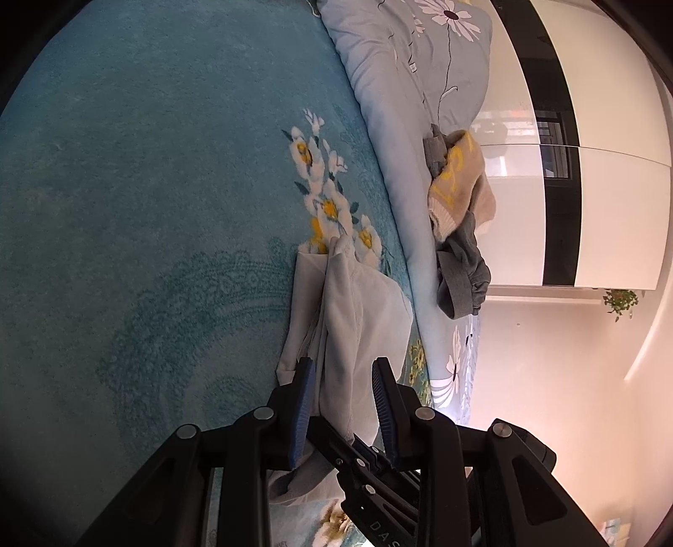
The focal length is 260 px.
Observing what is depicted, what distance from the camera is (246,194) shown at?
0.169m

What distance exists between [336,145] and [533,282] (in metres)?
1.959

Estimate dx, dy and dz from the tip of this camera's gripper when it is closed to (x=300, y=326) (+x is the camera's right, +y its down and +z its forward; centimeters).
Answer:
(-3.3, -0.9, 7.7)

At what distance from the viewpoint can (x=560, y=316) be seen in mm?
2403

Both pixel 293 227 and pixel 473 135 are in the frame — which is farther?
pixel 473 135

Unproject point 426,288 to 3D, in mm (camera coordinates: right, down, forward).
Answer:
(150, -12, 435)

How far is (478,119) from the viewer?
1.117 m

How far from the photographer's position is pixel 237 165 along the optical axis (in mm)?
159

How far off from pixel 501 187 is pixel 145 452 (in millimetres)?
1836

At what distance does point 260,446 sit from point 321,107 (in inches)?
12.18

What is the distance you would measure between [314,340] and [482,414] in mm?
2690

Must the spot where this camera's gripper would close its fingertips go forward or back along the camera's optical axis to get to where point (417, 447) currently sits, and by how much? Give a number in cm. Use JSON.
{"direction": "back", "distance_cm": 6.2}

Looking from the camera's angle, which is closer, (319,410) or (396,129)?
(319,410)

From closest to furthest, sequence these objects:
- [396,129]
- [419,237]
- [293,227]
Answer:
[293,227] → [396,129] → [419,237]

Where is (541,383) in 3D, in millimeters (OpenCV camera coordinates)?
(2130, 943, 2012)

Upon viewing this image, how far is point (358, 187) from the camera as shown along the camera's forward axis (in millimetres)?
302

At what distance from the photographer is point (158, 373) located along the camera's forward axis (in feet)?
0.370

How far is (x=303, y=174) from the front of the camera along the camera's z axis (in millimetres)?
220

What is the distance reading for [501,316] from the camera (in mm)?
2856

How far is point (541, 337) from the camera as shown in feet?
7.762

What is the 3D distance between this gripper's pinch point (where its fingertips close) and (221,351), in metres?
0.080

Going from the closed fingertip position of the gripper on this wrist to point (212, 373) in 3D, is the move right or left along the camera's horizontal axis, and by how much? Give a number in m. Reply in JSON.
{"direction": "left", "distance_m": 0.081}

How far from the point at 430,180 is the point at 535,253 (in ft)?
5.099

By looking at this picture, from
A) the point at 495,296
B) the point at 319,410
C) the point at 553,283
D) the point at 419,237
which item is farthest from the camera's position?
the point at 495,296

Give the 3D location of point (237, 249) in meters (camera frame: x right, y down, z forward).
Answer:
(-0.071, -0.031, 0.164)

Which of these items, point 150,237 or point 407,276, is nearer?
point 150,237

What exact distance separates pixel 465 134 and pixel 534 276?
5.259 feet
